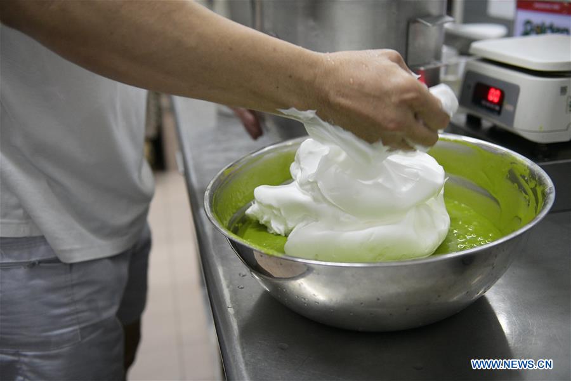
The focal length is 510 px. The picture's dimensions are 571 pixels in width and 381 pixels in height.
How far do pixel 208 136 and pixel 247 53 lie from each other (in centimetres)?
101

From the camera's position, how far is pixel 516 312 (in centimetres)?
82

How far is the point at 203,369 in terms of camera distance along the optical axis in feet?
7.07

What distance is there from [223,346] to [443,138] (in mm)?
633

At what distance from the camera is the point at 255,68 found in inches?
27.8

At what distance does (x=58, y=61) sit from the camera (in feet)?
3.29

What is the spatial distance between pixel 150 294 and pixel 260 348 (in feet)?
6.54

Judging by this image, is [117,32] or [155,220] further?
[155,220]

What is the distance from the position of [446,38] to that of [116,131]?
1424mm

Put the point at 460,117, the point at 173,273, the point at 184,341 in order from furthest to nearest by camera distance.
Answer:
the point at 173,273
the point at 184,341
the point at 460,117

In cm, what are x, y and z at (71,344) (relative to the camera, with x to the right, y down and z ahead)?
(-47, 33, 110)

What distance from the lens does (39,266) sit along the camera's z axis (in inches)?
41.8

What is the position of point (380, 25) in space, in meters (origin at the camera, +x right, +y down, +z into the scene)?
(0.22, -0.39, 1.19)

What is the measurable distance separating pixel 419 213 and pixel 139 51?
1.65 feet

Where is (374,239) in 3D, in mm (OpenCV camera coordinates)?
(139, 75, 785)

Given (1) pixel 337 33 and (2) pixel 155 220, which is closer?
(1) pixel 337 33

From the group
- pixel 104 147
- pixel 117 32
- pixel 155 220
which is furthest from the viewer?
pixel 155 220

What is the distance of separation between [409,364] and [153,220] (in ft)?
9.15

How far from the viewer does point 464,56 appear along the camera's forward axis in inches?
75.1

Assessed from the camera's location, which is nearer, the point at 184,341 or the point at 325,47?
the point at 325,47

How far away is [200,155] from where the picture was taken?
5.01 ft

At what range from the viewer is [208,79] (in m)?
0.71

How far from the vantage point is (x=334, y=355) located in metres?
0.75
